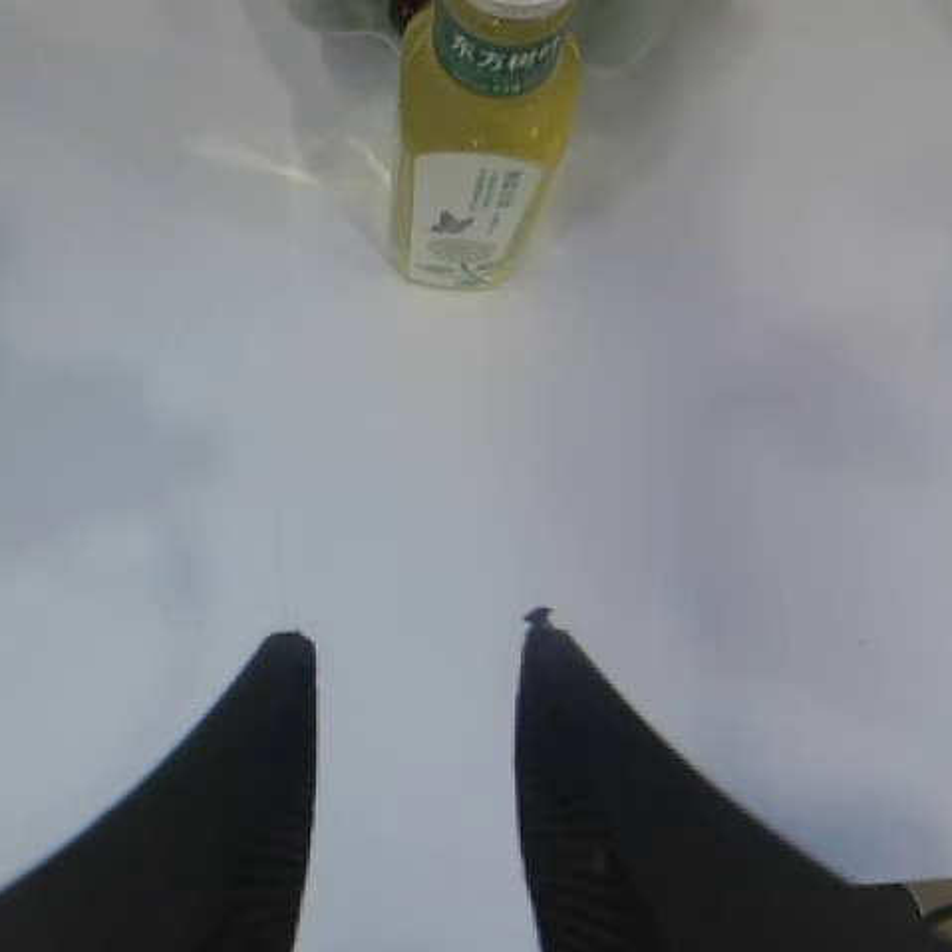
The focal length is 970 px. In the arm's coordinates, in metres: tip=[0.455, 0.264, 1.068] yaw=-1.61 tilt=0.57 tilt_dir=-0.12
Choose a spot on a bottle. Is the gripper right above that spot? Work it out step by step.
Bottle: at (487, 98)
Where the gripper would land: (368, 663)
Gap right in the image ≈ 0.033 m
Gap up in the image ≈ 0.177 m
Image right, in the arm's axes = (cos(yaw), sin(yaw)) = (cos(-1.61), sin(-1.61)) = (-0.039, -0.999)
Image up, in the arm's axes = (-sin(yaw), cos(yaw)) = (0.999, -0.039)
Move = gap right × image right + gap up × image up = 0.033 × (-0.039, -0.999) + 0.177 × (0.999, -0.039) = (0.176, -0.040) m
New position = tip + move = (0.455, 0.264) + (0.176, -0.040) = (0.631, 0.224) m
Distance to move = √(0.176² + (-0.040)²) = 0.180 m
Lined up (within 0.02 m)? 0.180 ≥ 0.02, so no
